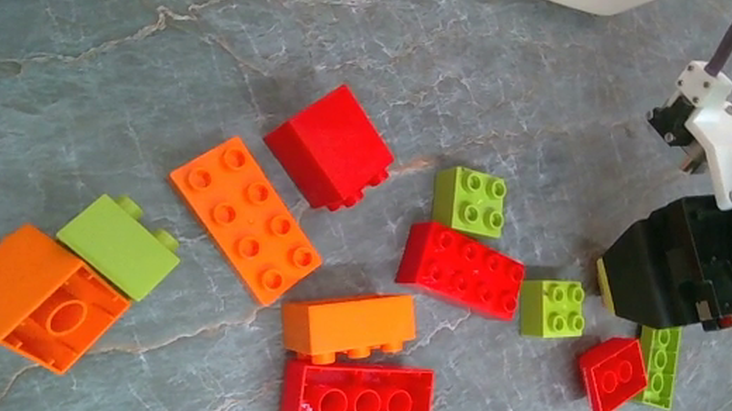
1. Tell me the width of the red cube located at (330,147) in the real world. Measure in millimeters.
Best guess: 42mm.
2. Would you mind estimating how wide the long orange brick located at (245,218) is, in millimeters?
Something like 31mm.
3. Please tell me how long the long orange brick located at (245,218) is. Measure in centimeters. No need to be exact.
It comes to about 6cm.
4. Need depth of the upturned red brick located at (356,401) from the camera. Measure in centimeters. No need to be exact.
About 24cm from the camera.
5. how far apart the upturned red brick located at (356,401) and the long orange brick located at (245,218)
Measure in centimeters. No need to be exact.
About 9cm apart.
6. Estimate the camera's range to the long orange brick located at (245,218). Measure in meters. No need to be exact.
Around 0.22m.
